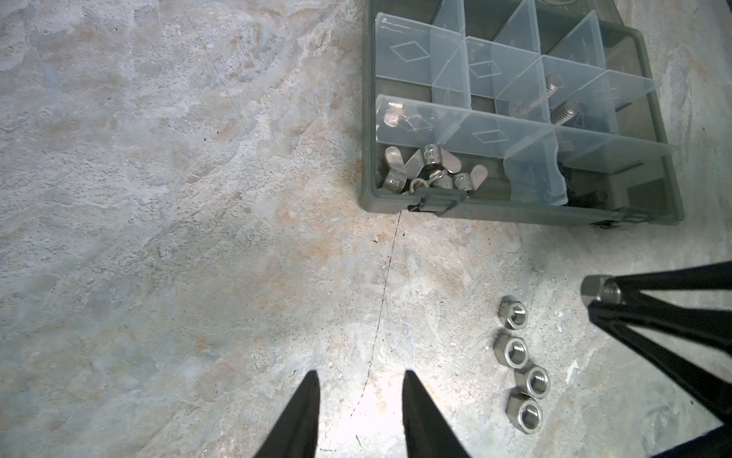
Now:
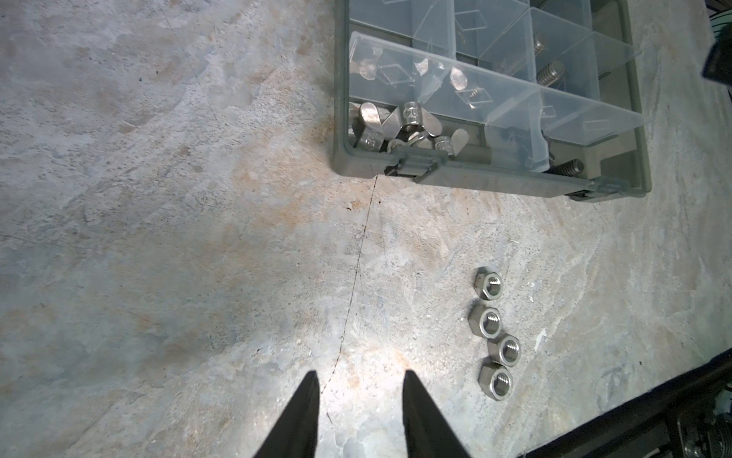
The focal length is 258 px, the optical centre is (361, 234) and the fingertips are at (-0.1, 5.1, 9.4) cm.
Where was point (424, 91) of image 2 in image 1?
[444, 134]
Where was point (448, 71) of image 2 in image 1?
[465, 118]
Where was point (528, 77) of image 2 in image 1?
[542, 117]
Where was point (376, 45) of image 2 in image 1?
[398, 102]
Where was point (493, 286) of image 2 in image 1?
[518, 315]
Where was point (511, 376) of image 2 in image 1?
[540, 408]
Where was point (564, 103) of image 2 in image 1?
[581, 138]
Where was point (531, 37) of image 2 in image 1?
[543, 81]
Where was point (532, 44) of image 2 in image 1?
[544, 86]
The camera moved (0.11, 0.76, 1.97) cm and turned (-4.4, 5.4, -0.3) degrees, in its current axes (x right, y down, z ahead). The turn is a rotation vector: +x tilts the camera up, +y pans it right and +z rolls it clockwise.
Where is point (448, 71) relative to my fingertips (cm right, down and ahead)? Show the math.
Match in image 1: (465, 118)
Lens distortion: small
Corrected for the turn = (465, 118) rotated by (4.4, -5.4, 0.3) degrees = (442, 98)
Disparity in y = 98 − 71 = 27 px
Pixels from centre = 98 − 234 = -136 px
Depth = (focal length × move down − pixels from centre × move ahead) ÷ disparity = (258 × 0.76 − (-136) × 1.97) ÷ 27 = (196.08 − (-267.92)) ÷ 27 = 464 ÷ 27 = 17.2 cm
Right of the camera ≈ 5.9 cm
Down from the camera ≈ -10.1 cm
Offset = (right, down, depth) − fingertips = (5.9, -10.1, 17.2) − (-0.1, 5.1, 9.4) = (6.0, -15.2, 7.8) cm
If I closed now, would that point be between the fingertips? no
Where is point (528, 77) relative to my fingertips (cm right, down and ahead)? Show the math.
Match in image 1: (542, 117)
Lens distortion: small
Corrected for the turn = (542, 117) rotated by (4.4, -5.4, 0.3) degrees = (514, 101)
Disparity in y = 101 − 77 = 24 px
Pixels from centre = 101 − 234 = -133 px
Depth = (focal length × move down − pixels from centre × move ahead) ÷ disparity = (258 × 0.76 − (-133) × 1.97) ÷ 24 = (196.08 − (-262.01)) ÷ 24 = 458.09 ÷ 24 = 19.1 cm
Right of the camera ≈ 12.4 cm
Down from the camera ≈ -10.9 cm
Offset = (right, down, depth) − fingertips = (12.4, -10.9, 19.1) − (-0.1, 5.1, 9.4) = (12.5, -16.0, 9.7) cm
If I closed now, would that point be between the fingertips? no
